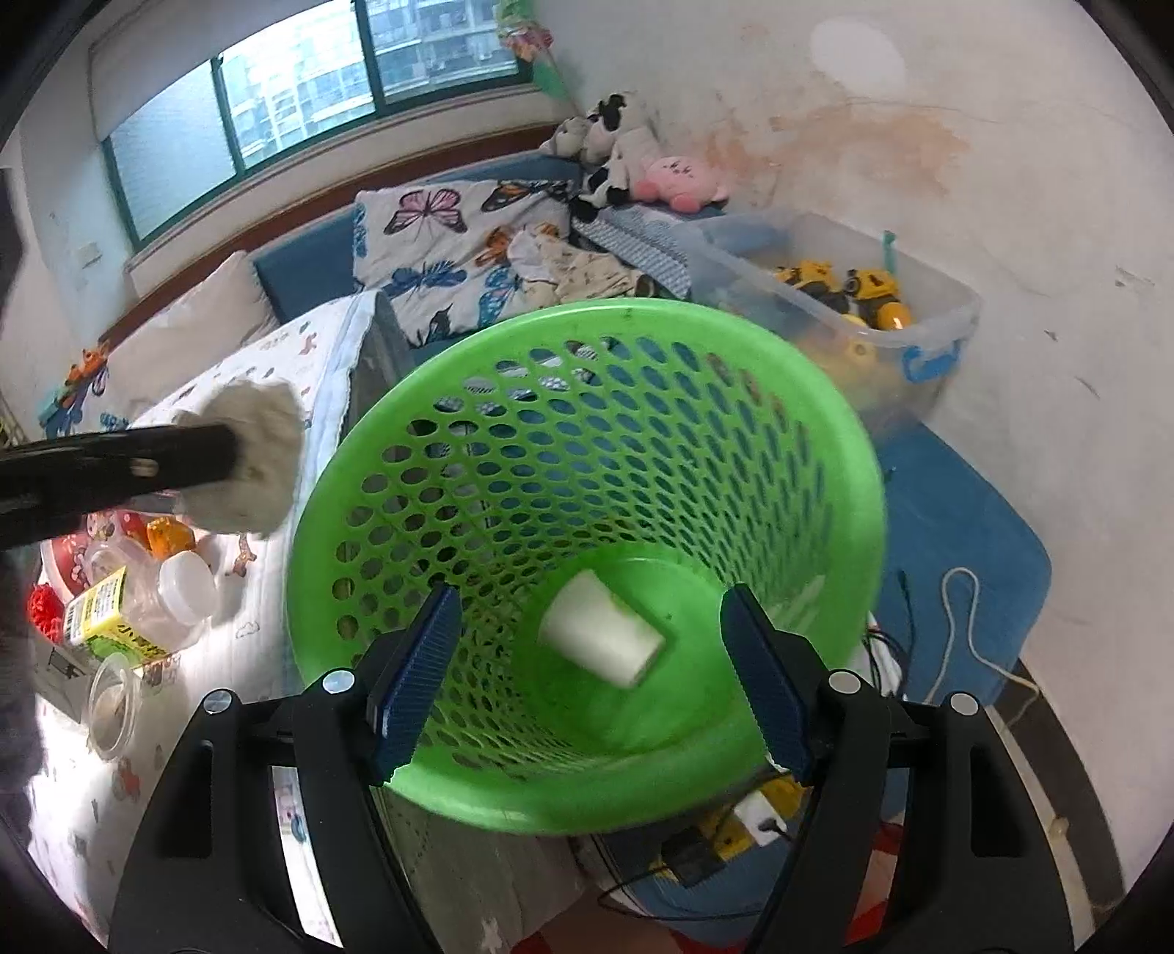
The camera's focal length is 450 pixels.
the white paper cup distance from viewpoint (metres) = 0.310
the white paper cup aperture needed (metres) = 0.057
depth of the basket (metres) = 0.264
